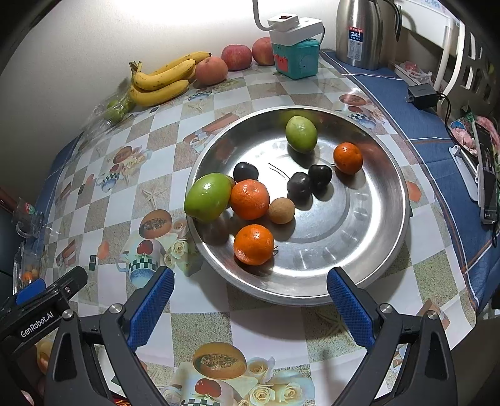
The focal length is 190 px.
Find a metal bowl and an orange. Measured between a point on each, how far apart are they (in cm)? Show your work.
Metal bowl: pixel (353, 227), depth: about 17.9 cm
Orange: pixel (254, 241), depth: about 16.1 cm
Offset across the image: about 10.5 cm
Depth offset = 17.9 - 16.1 = 1.8 cm
Distance = sqrt(offset across the image^2 + depth offset^2) = sqrt(10.5^2 + 1.8^2) = 10.7 cm
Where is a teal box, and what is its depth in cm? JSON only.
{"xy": [296, 61], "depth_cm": 27.1}
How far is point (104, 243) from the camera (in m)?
0.229
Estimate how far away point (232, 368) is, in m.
0.137
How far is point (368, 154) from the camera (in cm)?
19.4
